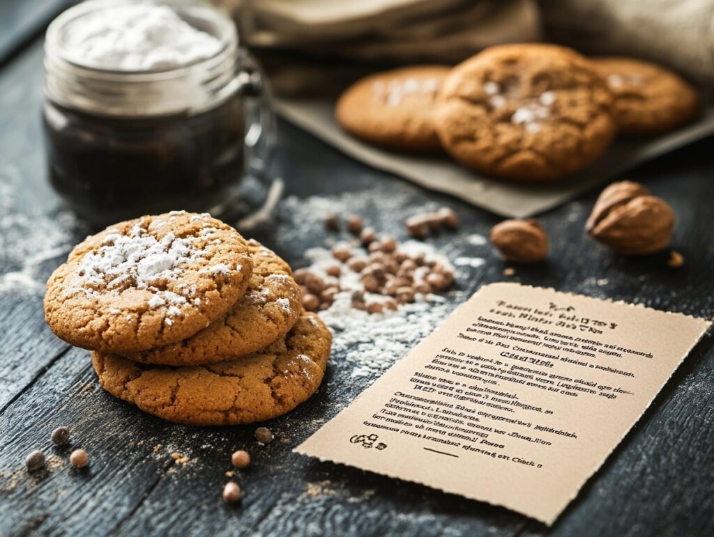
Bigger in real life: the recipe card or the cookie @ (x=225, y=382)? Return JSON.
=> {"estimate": "recipe card"}
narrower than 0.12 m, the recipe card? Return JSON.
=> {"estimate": true}
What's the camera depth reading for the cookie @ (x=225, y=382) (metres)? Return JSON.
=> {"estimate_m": 0.458}
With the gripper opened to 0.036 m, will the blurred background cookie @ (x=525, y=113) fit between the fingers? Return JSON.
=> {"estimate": false}
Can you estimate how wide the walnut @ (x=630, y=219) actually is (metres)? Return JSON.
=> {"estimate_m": 0.033}
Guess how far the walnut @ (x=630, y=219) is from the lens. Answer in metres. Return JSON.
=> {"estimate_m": 0.540}
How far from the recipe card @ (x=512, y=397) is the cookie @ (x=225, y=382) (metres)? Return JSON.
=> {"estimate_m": 0.098}
